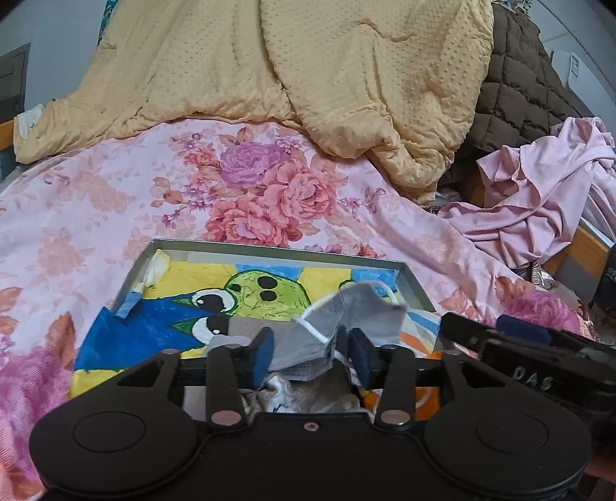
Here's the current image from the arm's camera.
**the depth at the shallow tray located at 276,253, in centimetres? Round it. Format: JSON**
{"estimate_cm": 38}

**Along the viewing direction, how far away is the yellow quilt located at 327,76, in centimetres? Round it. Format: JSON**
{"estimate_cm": 62}

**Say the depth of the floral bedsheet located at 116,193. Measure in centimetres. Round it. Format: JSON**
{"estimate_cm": 39}

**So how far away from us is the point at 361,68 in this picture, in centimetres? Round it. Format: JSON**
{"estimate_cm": 65}

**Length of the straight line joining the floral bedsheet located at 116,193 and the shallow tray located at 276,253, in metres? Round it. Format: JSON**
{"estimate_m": 0.30}

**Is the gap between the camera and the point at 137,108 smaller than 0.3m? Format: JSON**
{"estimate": false}

